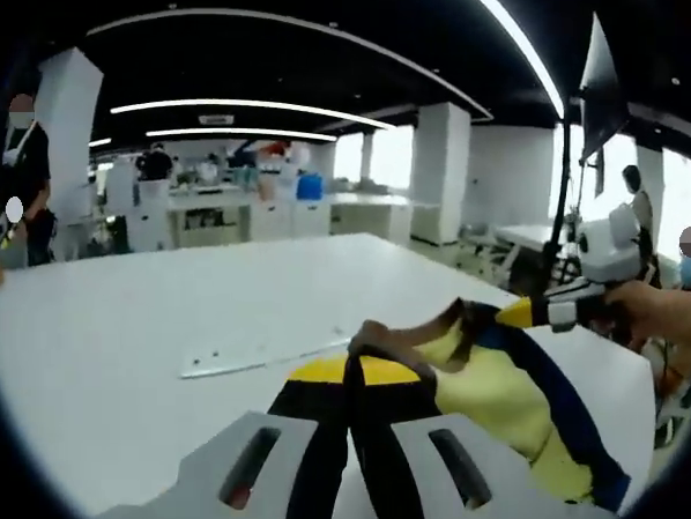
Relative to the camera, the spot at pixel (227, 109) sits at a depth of 435 cm.
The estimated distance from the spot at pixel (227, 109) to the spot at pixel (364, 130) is 338 cm.
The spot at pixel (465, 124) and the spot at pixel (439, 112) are 57 cm apart.
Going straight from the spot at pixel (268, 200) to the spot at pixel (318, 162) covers 420 cm.
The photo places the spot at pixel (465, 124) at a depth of 366 cm.
